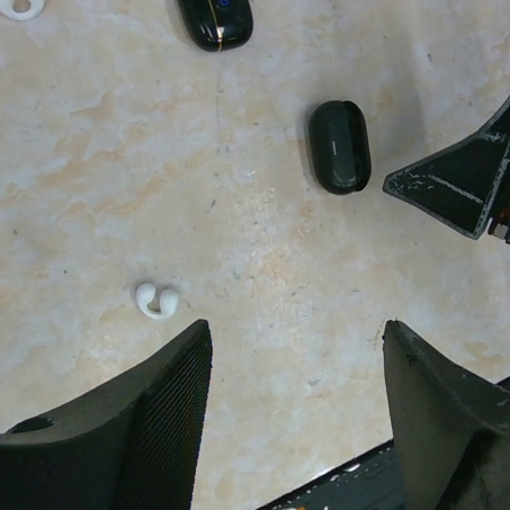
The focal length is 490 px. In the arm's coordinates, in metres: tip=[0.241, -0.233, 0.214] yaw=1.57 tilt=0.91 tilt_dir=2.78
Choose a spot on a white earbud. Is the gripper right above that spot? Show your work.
White earbud: pixel (145, 293)
Where the gripper would land: (173, 287)
Gap right in the image ≈ -0.020 m
Gap up in the image ≈ -0.002 m
Image right, in the arm's axes = (cos(yaw), sin(yaw)) = (cos(1.57), sin(1.57)) = (0.001, 1.000)
Image up, in the arm's axes = (-sin(yaw), cos(yaw)) = (-1.000, 0.001)
Move = gap right * image right + gap up * image up = -0.020 * (0.001, 1.000) + (-0.002) * (-1.000, 0.001) = (0.002, -0.020) m
Goal = tip + move = (0.241, -0.233) + (0.002, -0.020) = (0.243, -0.253) m
Distance to move = sqrt(0.002^2 + (-0.020)^2) = 0.02010 m
Lined up (within 0.02 m)? 0.02010 >= 0.02, so no
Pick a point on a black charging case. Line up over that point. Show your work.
Black charging case: pixel (338, 123)
Where the gripper would land: (173, 287)
Gap right in the image ≈ 0.109 m
Gap up in the image ≈ 0.116 m
Image right, in the arm's axes = (cos(yaw), sin(yaw)) = (cos(1.57), sin(1.57)) = (0.001, 1.000)
Image up, in the arm's axes = (-sin(yaw), cos(yaw)) = (-1.000, 0.001)
Move = gap right * image right + gap up * image up = 0.109 * (0.001, 1.000) + 0.116 * (-1.000, 0.001) = (-0.116, 0.109) m
Goal = tip + move = (0.241, -0.233) + (-0.116, 0.109) = (0.125, -0.124) m
Distance to move = sqrt((-0.116)^2 + 0.109^2) = 0.159 m
Lined up to begin with (within 0.02 m)? 0.159 >= 0.02, so no
